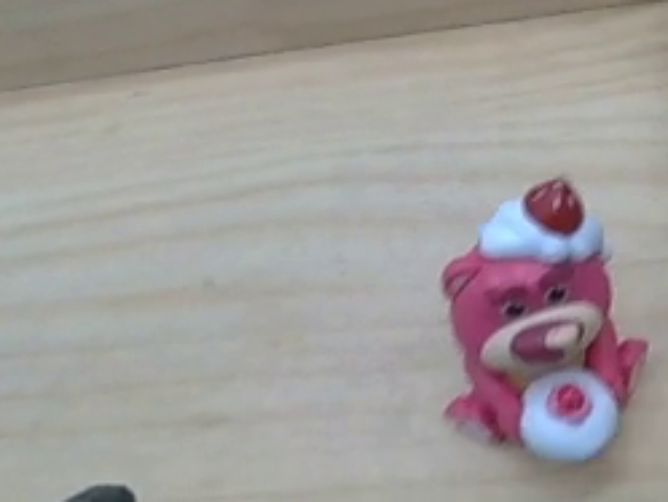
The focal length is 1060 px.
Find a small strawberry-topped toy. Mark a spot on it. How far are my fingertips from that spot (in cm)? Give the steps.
Where the fingertips would meet: pixel (424, 495), depth: about 14.9 cm
Small strawberry-topped toy: pixel (553, 371), depth: about 23.8 cm
Forward = object depth - fingertip depth = 23.8 - 14.9 = 8.9 cm
Right of the fingertips: about 2.8 cm
Down from the fingertips: about -1.7 cm
Total distance = sqrt(forward^2 + right^2 + down^2) = sqrt(8.9^2 + 2.8^2 + (-1.7)^2) = 9.5 cm
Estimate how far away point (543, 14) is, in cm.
34.9
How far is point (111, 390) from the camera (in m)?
0.297
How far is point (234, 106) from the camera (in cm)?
35.6
